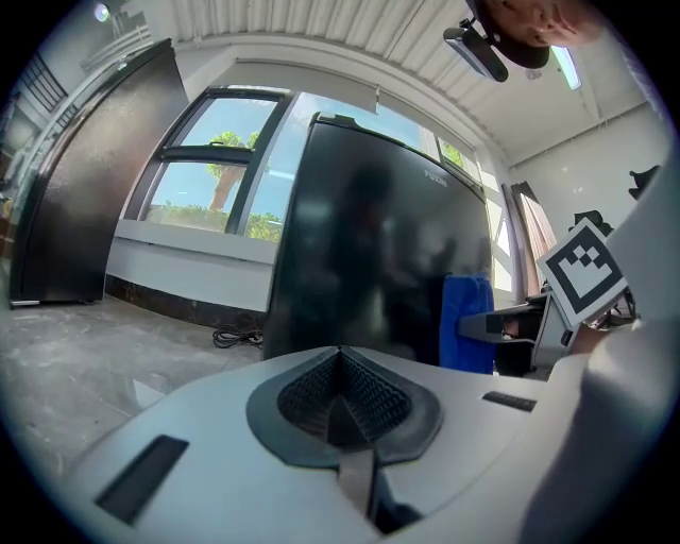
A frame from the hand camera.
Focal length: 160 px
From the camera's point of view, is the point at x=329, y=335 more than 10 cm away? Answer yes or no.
yes

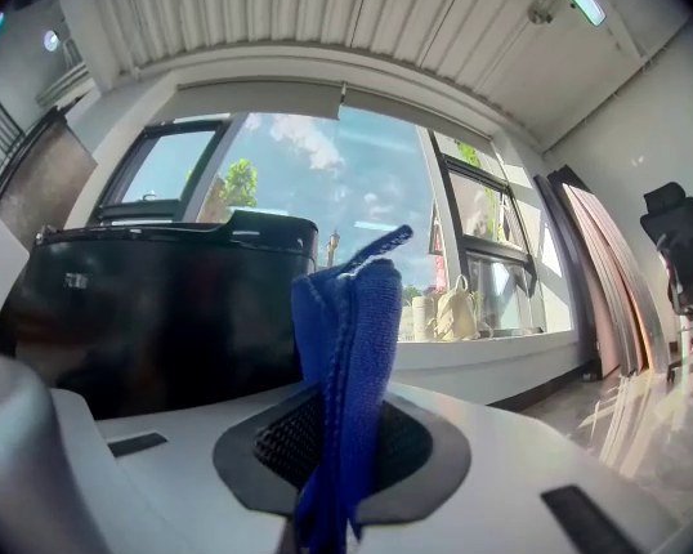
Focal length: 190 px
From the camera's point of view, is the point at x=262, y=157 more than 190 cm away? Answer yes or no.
no

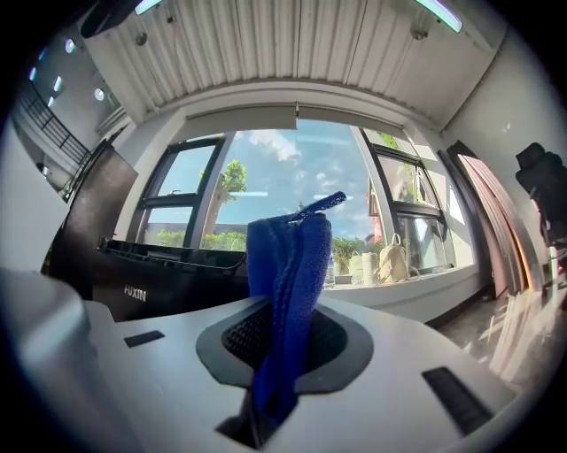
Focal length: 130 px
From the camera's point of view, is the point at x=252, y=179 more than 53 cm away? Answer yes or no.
yes

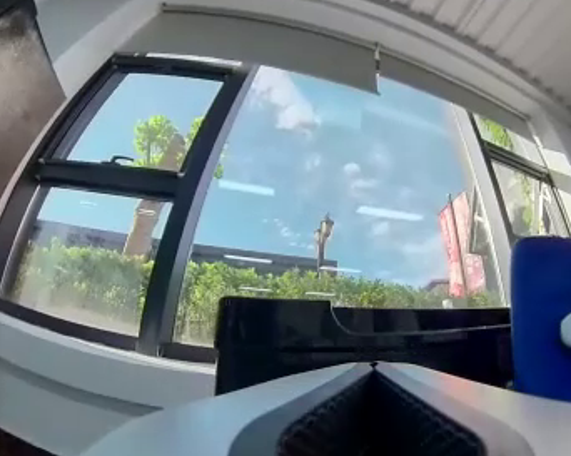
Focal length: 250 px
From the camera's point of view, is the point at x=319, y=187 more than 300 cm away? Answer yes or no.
no

